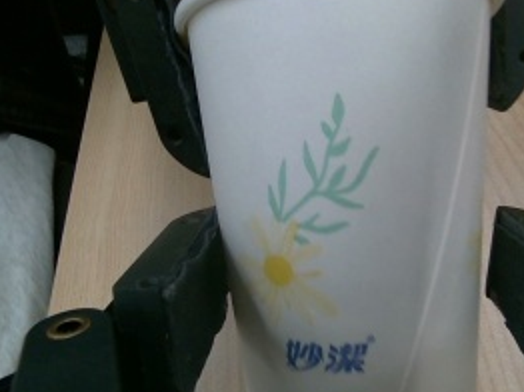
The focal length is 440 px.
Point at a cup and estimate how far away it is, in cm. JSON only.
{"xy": [341, 59], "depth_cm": 6.4}
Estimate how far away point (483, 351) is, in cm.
15.7
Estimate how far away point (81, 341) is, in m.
0.06
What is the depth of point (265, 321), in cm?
7.8
